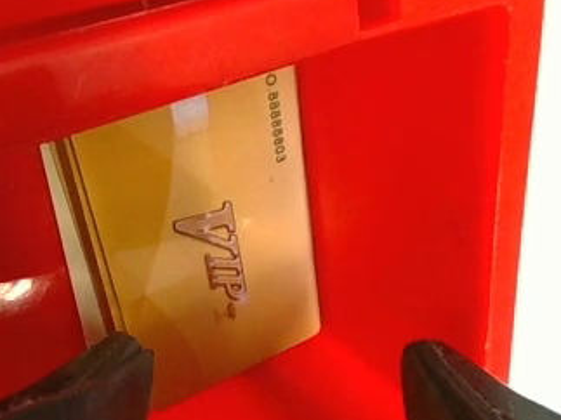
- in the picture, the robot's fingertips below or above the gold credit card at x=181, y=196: below
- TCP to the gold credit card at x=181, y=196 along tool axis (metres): 0.031
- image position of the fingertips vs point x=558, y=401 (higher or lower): higher
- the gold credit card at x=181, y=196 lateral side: left
